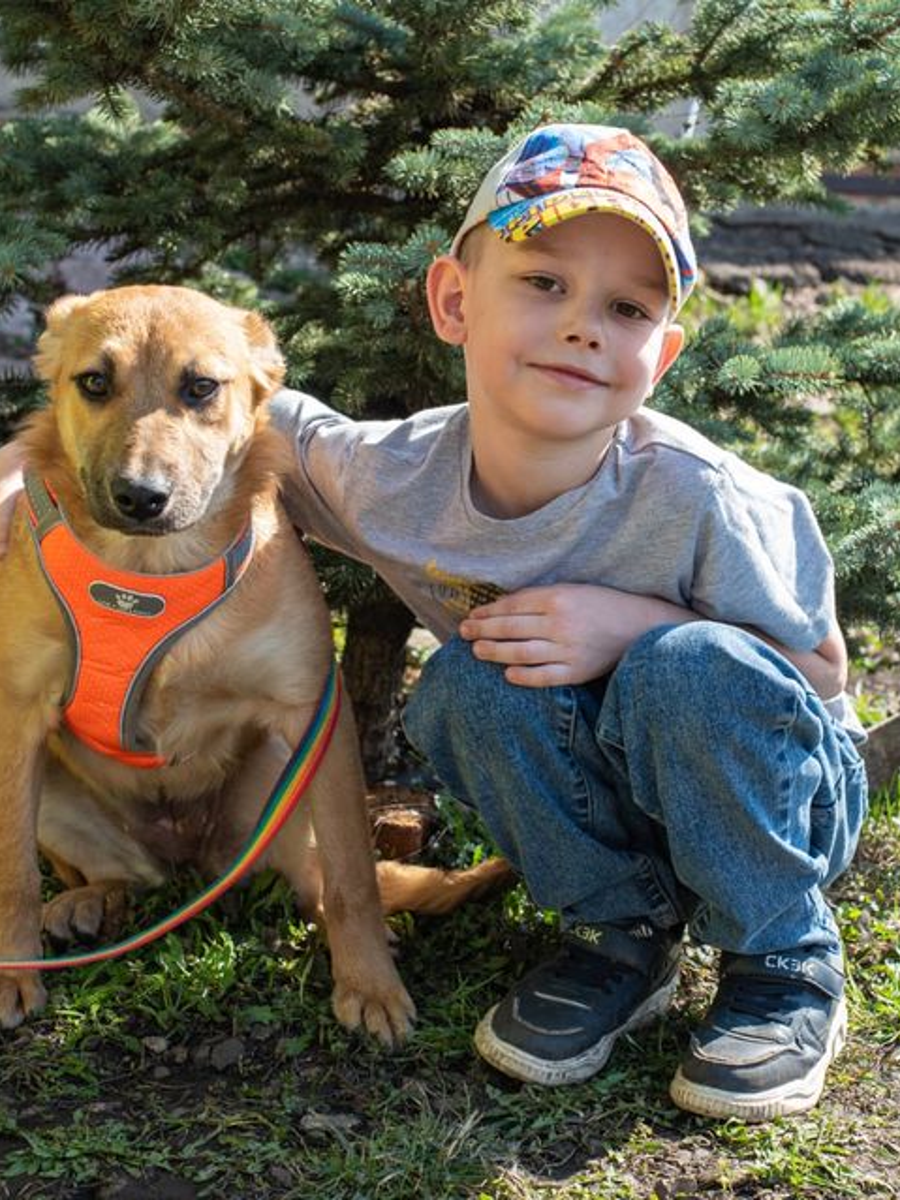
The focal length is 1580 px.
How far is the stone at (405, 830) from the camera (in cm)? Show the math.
Endpoints: (372, 829), (430, 829)
True size ≈ 13.8 cm
Apparent size = 430 - 372 = 58 px
Distance = focal length · true size / apparent size = 1580 · 13.8 / 58 = 375.9 cm
